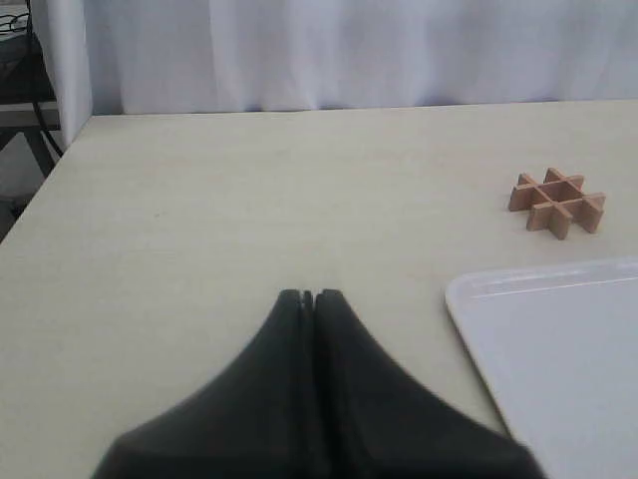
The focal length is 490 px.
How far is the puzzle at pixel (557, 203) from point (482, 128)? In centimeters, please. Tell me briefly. A string stretched from the puzzle at pixel (557, 203) to point (482, 128) would measure 21.1 cm.
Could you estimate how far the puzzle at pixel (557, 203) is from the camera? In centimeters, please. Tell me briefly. The distance from the camera to the puzzle at pixel (557, 203) is 44.3 cm.
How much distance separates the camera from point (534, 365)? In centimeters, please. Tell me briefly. From where the picture was taken, point (534, 365) is about 32.2 cm away.
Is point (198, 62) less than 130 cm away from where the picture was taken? Yes.
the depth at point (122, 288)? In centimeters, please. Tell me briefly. In this image, the depth of point (122, 288) is roughly 38.4 cm.
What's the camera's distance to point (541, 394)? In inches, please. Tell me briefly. In camera coordinates, point (541, 394) has a depth of 12.0 in.
